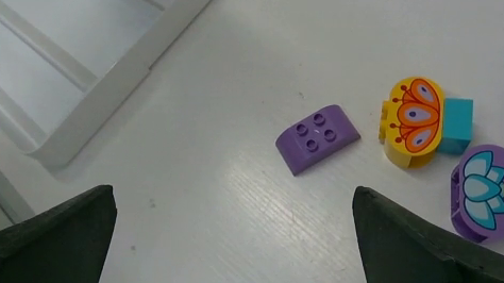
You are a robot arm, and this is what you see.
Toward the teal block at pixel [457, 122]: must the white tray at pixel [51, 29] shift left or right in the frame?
right
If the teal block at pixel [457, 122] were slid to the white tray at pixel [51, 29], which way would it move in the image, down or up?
up
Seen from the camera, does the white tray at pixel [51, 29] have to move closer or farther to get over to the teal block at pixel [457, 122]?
closer
